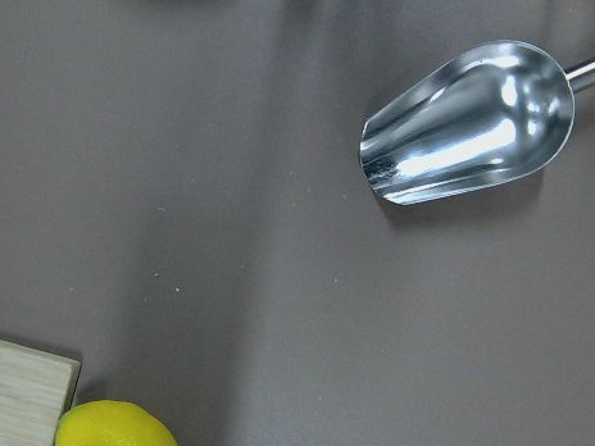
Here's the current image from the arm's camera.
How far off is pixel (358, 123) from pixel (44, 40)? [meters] 0.25 m
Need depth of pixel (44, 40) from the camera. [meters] 0.47 m
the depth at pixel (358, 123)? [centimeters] 45 cm
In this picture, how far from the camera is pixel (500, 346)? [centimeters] 43 cm
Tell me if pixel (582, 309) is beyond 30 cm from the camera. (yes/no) Yes
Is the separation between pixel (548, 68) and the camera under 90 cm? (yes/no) Yes
